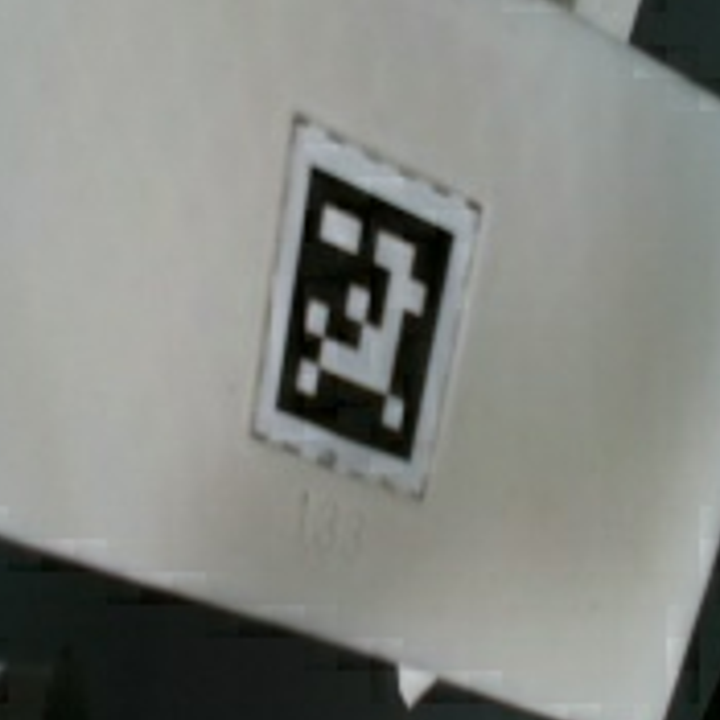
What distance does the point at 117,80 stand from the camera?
0.253 ft

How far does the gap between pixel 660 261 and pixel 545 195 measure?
17 mm

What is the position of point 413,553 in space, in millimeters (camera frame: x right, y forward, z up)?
(8, 94, -16)

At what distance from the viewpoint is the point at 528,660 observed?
9.9cm

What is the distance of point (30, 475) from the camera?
0.085m

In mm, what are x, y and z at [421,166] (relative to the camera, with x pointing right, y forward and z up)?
(8, 83, 14)

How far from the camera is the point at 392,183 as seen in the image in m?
0.083

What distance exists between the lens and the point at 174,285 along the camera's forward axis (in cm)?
8.3

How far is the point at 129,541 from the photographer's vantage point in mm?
89

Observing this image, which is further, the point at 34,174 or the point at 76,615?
the point at 76,615

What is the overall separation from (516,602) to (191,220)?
5.6 cm

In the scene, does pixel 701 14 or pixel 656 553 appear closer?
pixel 656 553

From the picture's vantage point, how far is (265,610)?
93mm

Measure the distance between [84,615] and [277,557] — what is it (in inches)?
9.12

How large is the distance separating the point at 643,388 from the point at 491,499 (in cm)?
2.3

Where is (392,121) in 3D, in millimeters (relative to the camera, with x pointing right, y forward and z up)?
(4, 81, 17)

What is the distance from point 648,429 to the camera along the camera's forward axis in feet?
0.304

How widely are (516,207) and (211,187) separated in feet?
0.128

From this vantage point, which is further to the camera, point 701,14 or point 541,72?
point 701,14

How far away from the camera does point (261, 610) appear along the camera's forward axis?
0.093m
